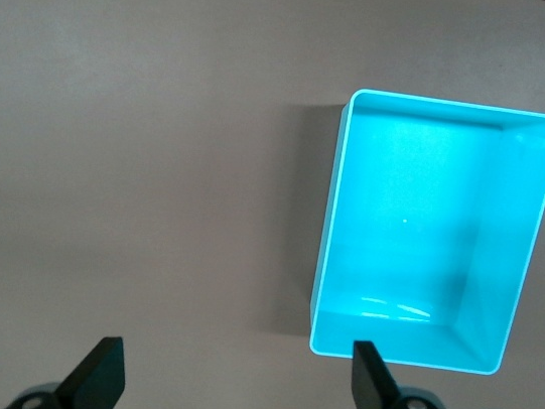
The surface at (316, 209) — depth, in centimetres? ~54.8 centimetres.
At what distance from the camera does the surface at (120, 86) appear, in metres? ~0.513 metres.
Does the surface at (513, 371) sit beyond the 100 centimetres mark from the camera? No.
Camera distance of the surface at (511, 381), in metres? ~0.604 metres.
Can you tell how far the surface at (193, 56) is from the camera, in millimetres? ~506 millimetres.
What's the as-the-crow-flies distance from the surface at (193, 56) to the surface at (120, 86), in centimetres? ~10.6 centimetres.
